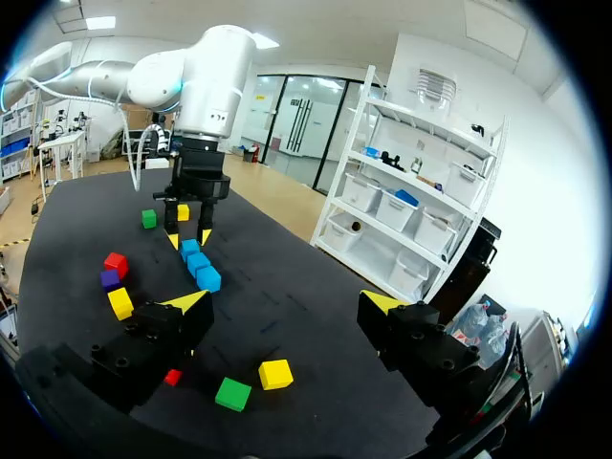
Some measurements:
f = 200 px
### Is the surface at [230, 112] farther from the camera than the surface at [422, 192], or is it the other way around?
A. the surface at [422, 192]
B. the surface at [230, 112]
A

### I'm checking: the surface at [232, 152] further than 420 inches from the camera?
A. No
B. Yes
A

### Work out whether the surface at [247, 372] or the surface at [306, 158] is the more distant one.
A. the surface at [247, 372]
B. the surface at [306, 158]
B

